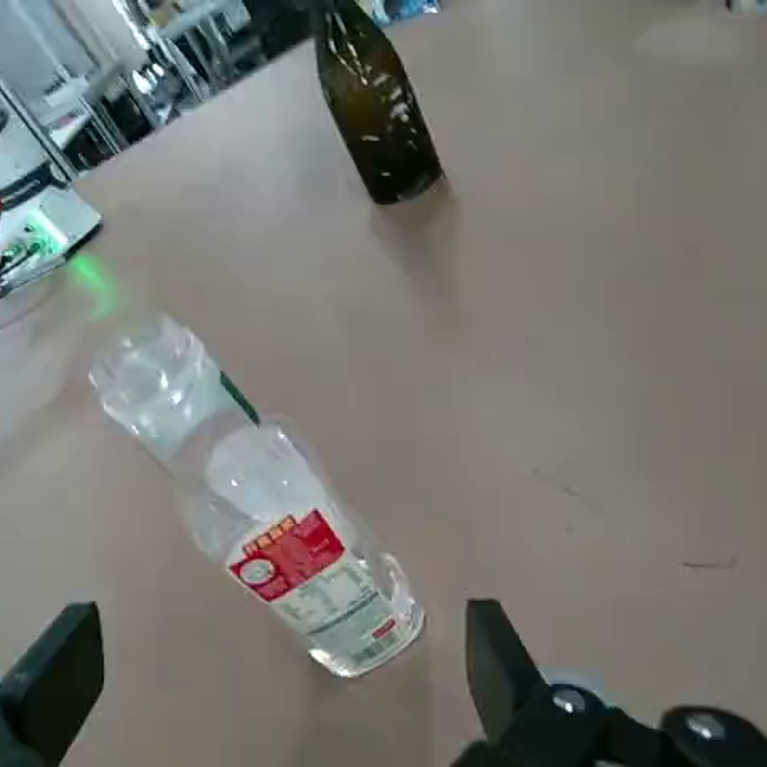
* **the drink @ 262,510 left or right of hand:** Left.
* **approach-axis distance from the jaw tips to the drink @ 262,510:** 3 inches.
